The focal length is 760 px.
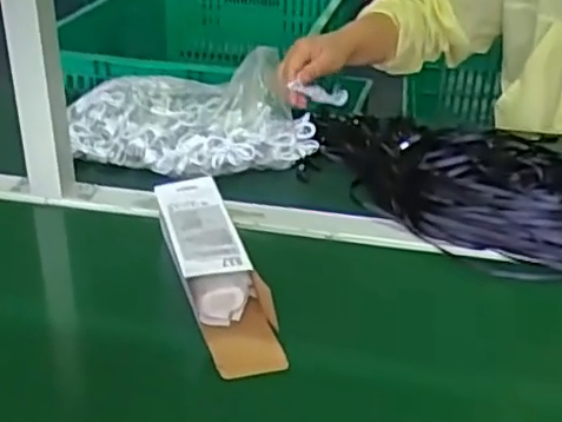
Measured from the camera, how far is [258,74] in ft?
3.142

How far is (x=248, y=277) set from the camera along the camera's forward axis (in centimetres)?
69.2

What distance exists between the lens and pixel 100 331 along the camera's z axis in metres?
0.950

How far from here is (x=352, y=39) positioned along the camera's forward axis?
1.088 meters

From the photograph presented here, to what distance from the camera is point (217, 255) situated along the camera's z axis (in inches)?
27.03

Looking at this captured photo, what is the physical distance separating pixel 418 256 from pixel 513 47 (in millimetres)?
488

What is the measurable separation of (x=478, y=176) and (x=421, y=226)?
12.5cm

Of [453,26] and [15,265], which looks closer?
[453,26]

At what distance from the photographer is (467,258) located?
0.803 meters

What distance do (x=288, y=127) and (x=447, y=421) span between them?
39.9 cm

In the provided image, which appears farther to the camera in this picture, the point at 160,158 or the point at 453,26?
the point at 453,26

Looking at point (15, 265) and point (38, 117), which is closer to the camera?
point (38, 117)

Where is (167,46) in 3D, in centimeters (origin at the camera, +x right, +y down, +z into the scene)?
(-27.3, -39.7, 181.6)

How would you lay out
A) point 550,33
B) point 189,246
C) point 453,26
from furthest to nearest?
point 453,26 > point 550,33 > point 189,246

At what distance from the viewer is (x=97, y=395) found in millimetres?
957

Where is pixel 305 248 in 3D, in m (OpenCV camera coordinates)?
(0.026, 0.040, 0.812)

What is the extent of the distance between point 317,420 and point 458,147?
421mm

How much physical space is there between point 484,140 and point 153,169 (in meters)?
0.419

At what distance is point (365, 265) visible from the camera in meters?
0.794

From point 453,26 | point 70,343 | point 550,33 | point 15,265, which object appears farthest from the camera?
point 15,265

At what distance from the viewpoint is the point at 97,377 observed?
0.960 meters

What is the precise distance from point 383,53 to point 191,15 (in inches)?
33.63

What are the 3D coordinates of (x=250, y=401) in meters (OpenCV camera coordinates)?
(-0.028, 0.173, 0.689)
